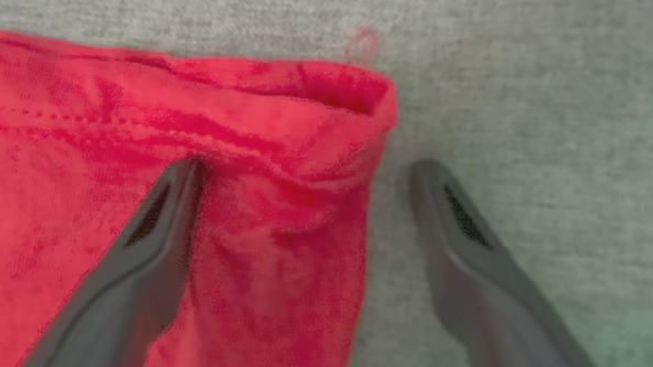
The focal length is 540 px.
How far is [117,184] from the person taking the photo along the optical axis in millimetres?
100

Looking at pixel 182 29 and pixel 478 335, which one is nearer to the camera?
pixel 478 335

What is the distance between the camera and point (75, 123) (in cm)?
10.0

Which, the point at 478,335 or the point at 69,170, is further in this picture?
the point at 69,170

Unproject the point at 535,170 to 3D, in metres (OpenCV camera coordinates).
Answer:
(0.034, -0.002, 0.088)

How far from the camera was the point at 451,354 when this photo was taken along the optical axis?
89 mm

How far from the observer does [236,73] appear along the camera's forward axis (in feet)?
0.320

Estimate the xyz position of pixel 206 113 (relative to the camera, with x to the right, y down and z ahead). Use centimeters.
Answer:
(-2.2, -1.3, 9.5)

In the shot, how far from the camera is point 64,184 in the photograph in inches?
3.95

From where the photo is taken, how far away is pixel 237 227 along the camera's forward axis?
0.306ft

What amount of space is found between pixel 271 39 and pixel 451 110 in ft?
0.116

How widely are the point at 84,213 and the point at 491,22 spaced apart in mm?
85

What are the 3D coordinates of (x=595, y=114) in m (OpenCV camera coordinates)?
(0.047, -0.012, 0.094)

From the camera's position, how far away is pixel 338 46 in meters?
0.096

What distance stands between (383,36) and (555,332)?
5.6 centimetres

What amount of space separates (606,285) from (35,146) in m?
0.107

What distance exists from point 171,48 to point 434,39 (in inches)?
1.98

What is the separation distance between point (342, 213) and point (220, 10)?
4.6cm

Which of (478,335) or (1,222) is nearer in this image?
(478,335)

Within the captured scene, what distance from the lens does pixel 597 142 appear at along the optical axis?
0.093 meters

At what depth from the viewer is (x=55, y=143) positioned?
10.1 cm
